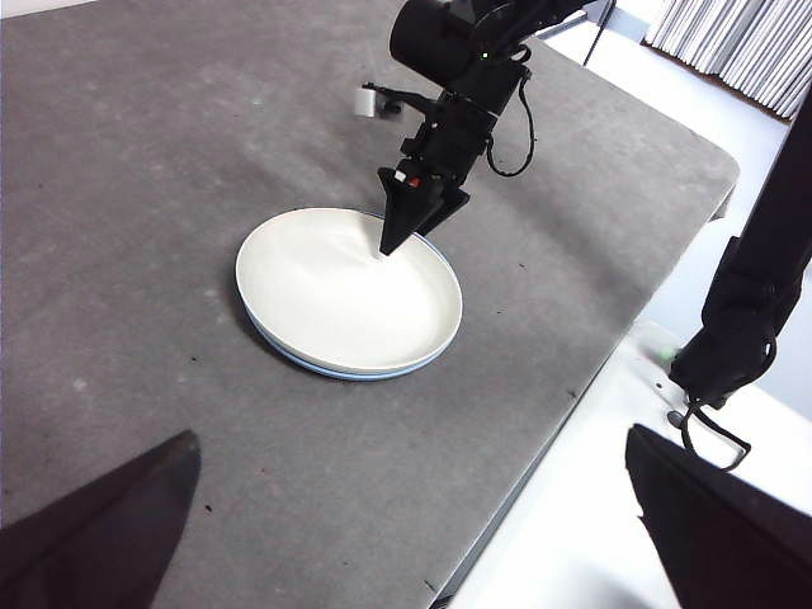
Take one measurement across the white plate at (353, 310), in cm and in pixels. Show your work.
Actual size ≈ 20.2 cm
Edges: (243, 243), (451, 340)
Size in pixels = √((451 − 243)² + (340 − 243)²) = 230 px
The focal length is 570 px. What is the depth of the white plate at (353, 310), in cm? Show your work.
Depth = focal length × actual size ÷ size in pixels = 570 × 20.2 ÷ 230 = 50.1 cm
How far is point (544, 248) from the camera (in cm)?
66.4
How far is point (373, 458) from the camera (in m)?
0.446
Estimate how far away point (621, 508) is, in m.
0.471
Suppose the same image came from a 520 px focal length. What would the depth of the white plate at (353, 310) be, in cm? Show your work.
Depth = focal length × actual size ÷ size in pixels = 520 × 20.2 ÷ 230 = 45.7 cm
